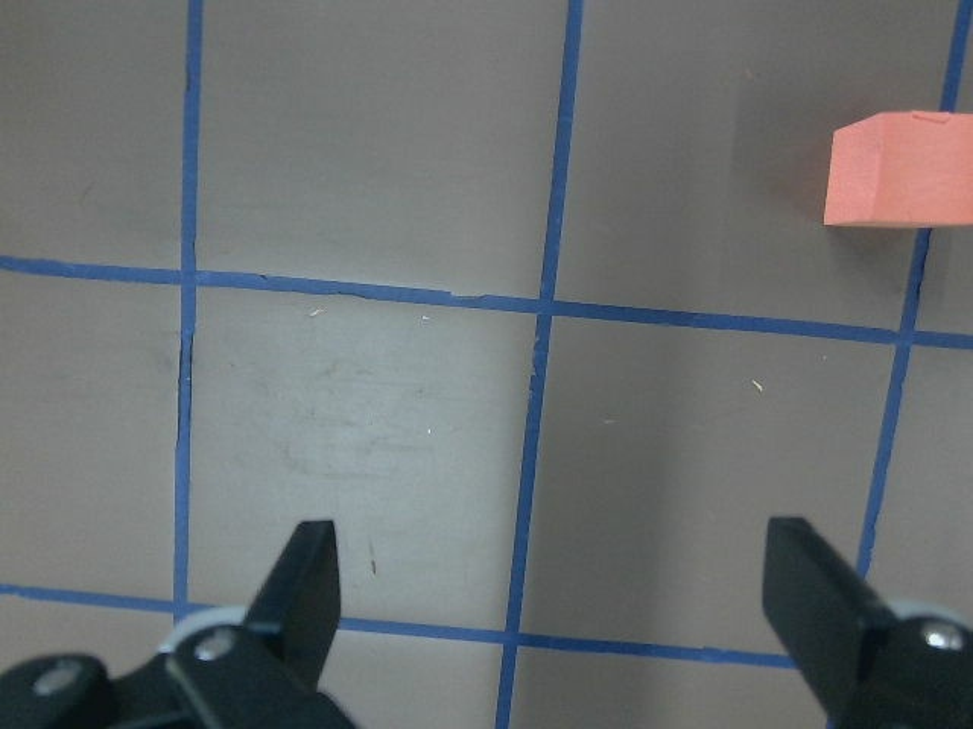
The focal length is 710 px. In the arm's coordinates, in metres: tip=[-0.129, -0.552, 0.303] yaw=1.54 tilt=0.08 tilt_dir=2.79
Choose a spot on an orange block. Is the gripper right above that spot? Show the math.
Orange block: pixel (900, 163)
Where the gripper would land: (515, 358)
Gap right in the picture ≈ 0.217 m
Gap up in the picture ≈ 0.116 m
Picture right, in the arm's axes = (cos(yaw), sin(yaw)) = (cos(1.54), sin(1.54)) = (0.031, 1.000)
Picture up, in the arm's axes = (-sin(yaw), cos(yaw)) = (-1.000, 0.031)
Move = gap right × picture right + gap up × picture up = 0.217 × (0.031, 1.000) + 0.116 × (-1.000, 0.031) = (-0.109, 0.221) m
Target = tip + move = (-0.129, -0.552) + (-0.109, 0.221) = (-0.238, -0.331) m
Length of the move = √((-0.109)² + 0.221²) = 0.246 m
Lined up (within 0.02 m)? 0.246 ≥ 0.02, so no
